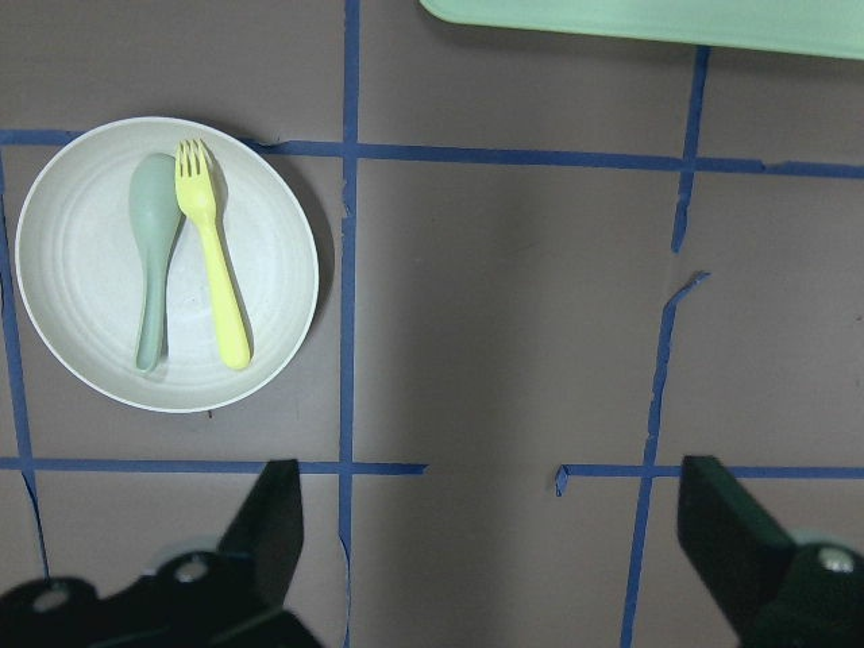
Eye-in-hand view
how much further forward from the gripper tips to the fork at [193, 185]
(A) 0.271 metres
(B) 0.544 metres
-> (A) 0.271 metres
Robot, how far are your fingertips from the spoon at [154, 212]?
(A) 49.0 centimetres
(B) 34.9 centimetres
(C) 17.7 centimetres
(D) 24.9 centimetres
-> (B) 34.9 centimetres
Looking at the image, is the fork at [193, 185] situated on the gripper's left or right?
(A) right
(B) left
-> (B) left
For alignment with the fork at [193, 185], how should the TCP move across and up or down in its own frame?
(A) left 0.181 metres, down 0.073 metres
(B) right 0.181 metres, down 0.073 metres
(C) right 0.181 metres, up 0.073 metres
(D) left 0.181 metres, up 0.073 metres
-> (D) left 0.181 metres, up 0.073 metres
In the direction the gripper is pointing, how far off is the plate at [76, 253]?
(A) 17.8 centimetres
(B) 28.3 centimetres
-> (B) 28.3 centimetres
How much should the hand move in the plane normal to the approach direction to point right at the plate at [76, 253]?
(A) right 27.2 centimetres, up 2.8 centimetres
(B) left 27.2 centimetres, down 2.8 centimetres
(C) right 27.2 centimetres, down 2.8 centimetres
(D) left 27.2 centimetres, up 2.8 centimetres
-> (D) left 27.2 centimetres, up 2.8 centimetres
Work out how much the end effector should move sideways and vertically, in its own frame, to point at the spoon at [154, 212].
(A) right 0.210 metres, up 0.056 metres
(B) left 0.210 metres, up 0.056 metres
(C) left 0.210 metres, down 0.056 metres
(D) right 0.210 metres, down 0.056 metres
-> (B) left 0.210 metres, up 0.056 metres
